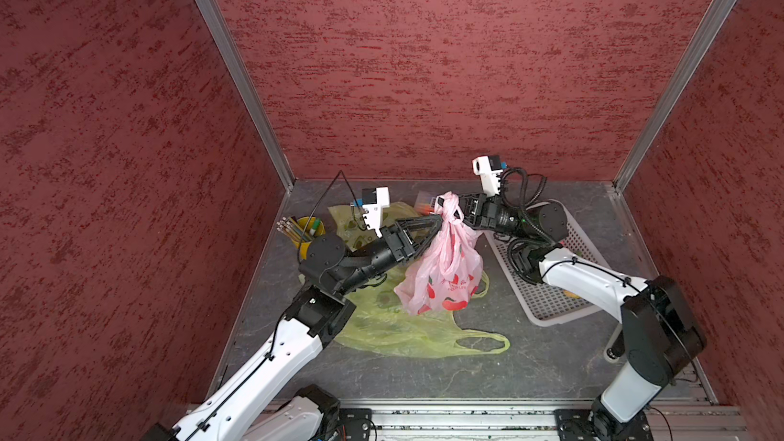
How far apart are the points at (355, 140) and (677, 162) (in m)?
0.966
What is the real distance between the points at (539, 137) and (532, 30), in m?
0.342
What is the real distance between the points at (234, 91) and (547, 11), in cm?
84.3
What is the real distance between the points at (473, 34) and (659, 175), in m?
0.706
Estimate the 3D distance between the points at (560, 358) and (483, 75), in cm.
76.4
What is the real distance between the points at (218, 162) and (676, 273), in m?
1.277
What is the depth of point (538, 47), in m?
0.890
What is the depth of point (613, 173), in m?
1.242
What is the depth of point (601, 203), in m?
1.188
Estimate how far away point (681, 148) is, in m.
0.969
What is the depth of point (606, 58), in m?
0.920
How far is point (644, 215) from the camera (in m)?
1.150
